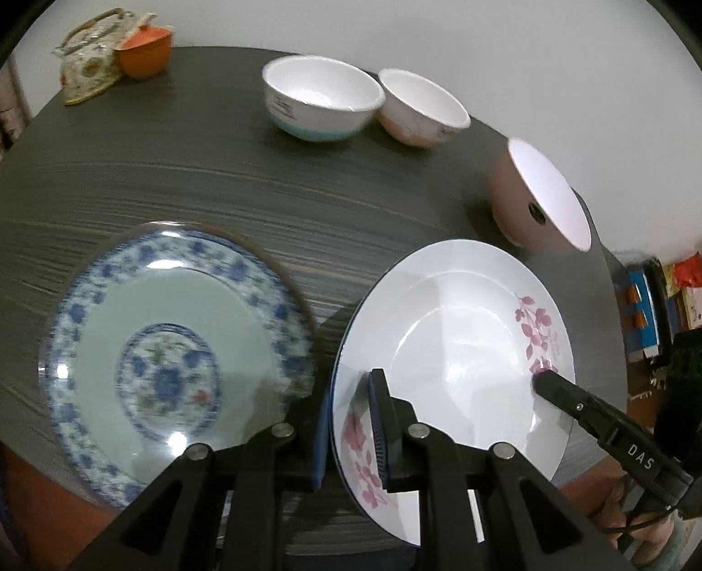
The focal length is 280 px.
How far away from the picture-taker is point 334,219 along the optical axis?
8.41 inches

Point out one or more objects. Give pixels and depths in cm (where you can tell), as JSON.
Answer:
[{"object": "orange cup", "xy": [144, 55]}, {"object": "blue-patterned plate", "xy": [172, 351], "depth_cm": 13.2}, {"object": "floral teapot", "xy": [90, 60]}]

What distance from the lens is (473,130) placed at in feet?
1.190

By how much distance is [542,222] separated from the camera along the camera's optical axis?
211mm

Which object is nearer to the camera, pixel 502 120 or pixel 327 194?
pixel 327 194

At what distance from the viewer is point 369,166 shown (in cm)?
25.0

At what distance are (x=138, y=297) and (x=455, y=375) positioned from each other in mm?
190

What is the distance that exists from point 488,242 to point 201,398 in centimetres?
28.4

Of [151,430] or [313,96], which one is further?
[313,96]

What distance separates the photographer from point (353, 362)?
11.5 centimetres

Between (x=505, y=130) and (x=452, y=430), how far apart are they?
494mm

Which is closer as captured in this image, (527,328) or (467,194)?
(527,328)

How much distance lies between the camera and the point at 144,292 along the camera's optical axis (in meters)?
0.131

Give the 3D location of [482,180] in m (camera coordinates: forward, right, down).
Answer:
(0.308, 0.163, -0.134)

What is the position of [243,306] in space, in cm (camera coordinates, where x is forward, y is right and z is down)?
(15.6, -6.3, 1.2)

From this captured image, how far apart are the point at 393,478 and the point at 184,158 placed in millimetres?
259

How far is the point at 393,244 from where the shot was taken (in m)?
0.223

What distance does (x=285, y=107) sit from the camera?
0.605ft
